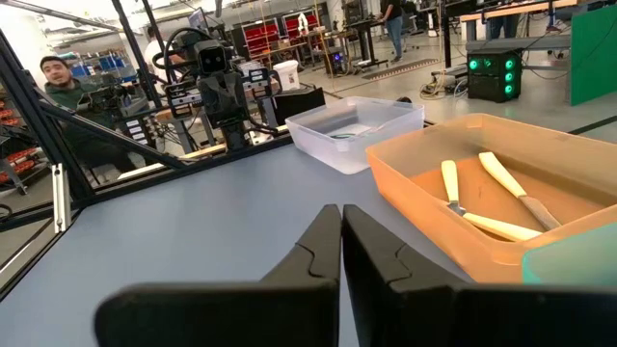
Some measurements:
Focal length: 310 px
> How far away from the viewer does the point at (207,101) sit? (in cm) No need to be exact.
I'd say 54 cm.
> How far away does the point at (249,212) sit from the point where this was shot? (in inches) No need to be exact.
Roughly 19 in from the viewpoint.
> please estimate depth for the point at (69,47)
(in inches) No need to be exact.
142 in from the camera.
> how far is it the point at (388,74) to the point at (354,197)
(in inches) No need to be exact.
That's roughly 174 in.
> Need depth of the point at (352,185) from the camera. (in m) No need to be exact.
I'd say 0.49 m.
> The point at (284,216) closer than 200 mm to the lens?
no
